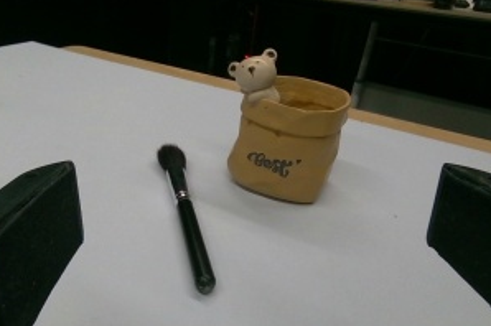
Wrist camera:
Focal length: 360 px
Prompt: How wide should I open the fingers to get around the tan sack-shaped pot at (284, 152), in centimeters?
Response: 7.1 centimeters.

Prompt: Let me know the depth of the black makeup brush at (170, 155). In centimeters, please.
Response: 29.7 centimeters.

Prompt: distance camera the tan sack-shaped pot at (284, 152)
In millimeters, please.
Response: 251 millimeters.

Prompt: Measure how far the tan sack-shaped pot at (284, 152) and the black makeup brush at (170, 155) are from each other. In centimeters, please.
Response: 9.8 centimeters.

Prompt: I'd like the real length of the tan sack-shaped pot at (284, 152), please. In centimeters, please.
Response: 10.0 centimeters.

